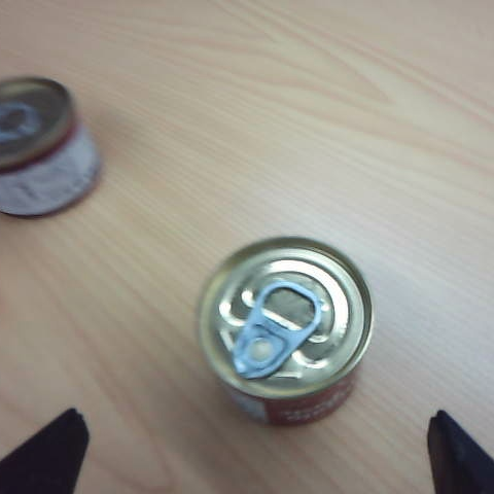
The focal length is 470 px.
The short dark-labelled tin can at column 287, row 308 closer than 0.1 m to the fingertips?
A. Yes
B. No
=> A
